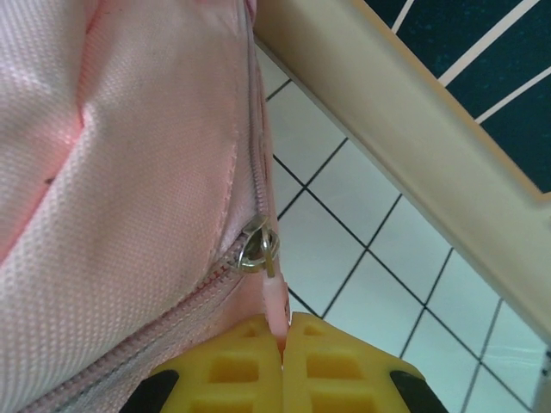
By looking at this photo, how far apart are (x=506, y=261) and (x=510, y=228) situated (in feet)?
0.194

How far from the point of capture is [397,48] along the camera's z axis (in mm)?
347

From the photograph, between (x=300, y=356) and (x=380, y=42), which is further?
(x=380, y=42)

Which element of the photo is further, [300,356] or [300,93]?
[300,93]

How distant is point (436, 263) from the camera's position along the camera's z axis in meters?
0.425

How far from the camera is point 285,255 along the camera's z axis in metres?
0.346

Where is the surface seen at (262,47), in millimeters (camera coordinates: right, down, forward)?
(-16, -199, 414)

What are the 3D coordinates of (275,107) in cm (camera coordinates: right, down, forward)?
(0.0, -12.0, 39.4)

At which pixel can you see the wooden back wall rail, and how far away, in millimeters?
(413, 112), 384 millimeters

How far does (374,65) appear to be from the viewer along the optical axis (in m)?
0.374

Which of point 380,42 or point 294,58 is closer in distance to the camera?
point 380,42

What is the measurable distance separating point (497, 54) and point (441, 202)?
0.192 metres

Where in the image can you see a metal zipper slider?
(258, 245)

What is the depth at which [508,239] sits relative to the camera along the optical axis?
425 mm

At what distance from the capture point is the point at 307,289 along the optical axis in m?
0.346

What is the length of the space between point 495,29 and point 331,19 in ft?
0.517

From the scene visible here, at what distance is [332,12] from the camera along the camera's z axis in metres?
0.360

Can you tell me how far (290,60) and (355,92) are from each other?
0.091 m

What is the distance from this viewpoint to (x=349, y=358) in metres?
0.069
